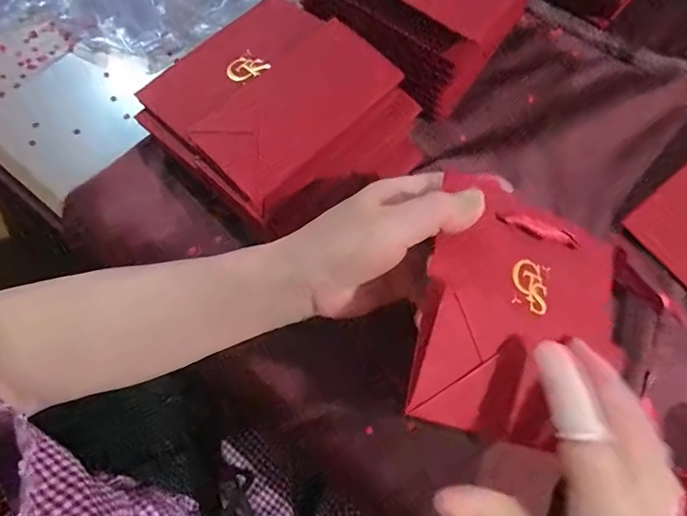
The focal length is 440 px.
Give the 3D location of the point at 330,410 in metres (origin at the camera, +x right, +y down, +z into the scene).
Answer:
(-0.008, 0.101, 0.293)

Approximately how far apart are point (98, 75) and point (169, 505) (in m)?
0.354

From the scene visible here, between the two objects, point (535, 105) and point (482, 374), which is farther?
point (535, 105)

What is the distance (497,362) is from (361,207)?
10.9 centimetres

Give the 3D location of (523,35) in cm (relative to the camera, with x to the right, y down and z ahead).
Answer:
(16.1, -19.8, 39.1)

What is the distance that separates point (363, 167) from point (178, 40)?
20.1 cm

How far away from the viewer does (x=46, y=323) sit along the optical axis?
278 mm

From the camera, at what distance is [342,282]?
243 millimetres

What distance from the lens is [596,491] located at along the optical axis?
188 millimetres

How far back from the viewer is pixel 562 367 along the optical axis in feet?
0.697

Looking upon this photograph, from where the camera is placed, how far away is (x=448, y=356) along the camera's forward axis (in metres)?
0.219

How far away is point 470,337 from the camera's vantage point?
0.225 m

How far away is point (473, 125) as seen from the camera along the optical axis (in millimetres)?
360

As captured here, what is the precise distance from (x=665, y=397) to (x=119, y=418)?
16.61 inches

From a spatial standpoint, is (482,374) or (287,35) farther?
(287,35)

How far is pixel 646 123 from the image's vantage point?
0.361 meters

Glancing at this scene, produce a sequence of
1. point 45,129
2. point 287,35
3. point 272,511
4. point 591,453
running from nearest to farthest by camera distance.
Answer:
point 591,453 → point 287,35 → point 45,129 → point 272,511

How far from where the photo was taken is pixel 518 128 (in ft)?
1.200

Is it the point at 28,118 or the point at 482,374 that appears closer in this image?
the point at 482,374

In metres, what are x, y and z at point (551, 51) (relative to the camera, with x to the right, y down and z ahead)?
(0.184, -0.183, 0.389)

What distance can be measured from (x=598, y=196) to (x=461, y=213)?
179mm

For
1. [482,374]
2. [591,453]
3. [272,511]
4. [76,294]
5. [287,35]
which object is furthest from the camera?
[272,511]
